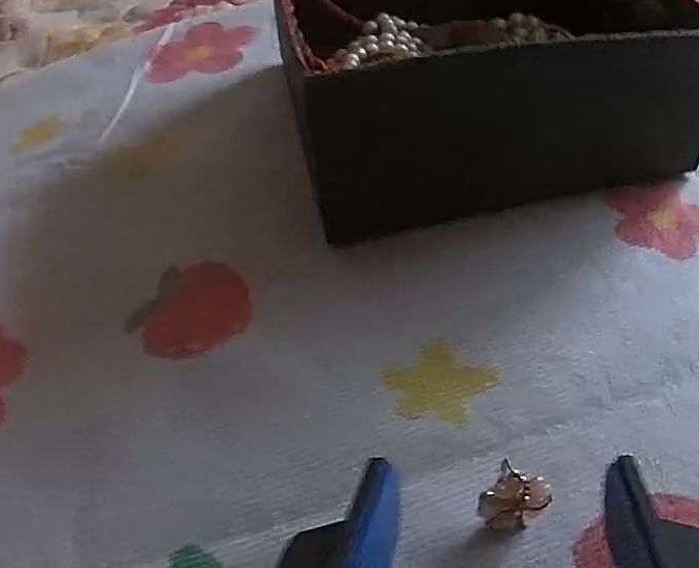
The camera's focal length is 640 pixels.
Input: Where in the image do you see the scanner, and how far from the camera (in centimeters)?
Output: The camera can't see the scanner from here.
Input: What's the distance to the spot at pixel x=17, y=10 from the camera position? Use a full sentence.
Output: The spot at pixel x=17, y=10 sits 103.0 cm from the camera.
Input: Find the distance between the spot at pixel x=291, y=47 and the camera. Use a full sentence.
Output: Looking through the camera, the spot at pixel x=291, y=47 is about 16.7 cm away.
